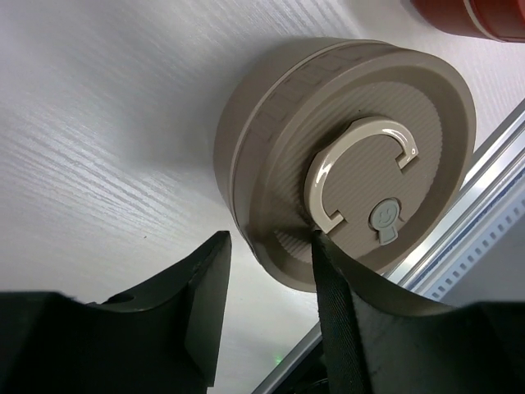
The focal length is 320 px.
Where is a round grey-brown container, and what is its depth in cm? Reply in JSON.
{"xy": [316, 89], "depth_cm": 10.0}
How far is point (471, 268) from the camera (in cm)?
34.9
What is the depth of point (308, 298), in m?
0.261
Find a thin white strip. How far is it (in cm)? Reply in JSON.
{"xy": [471, 12], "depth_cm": 14.5}
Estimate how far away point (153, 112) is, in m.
0.146
